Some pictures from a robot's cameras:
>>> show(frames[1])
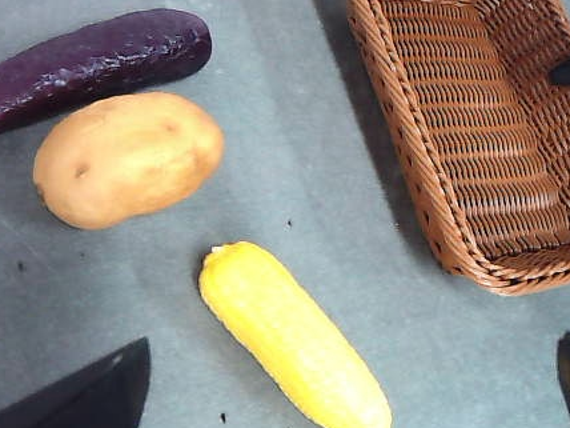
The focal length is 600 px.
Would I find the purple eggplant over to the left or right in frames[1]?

left

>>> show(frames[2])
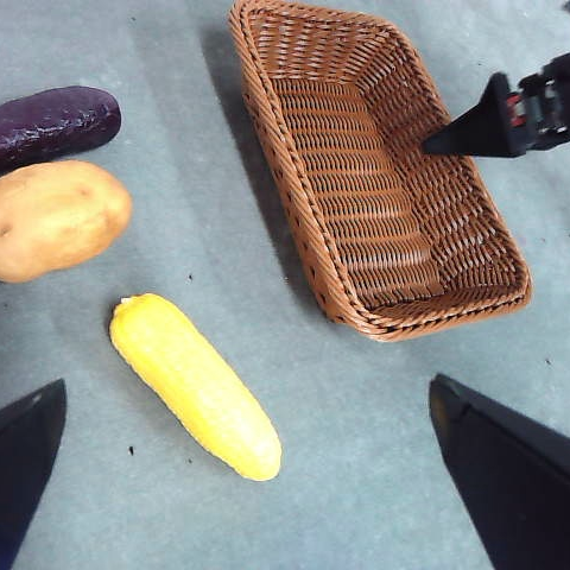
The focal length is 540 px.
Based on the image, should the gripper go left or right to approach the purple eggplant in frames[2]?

left

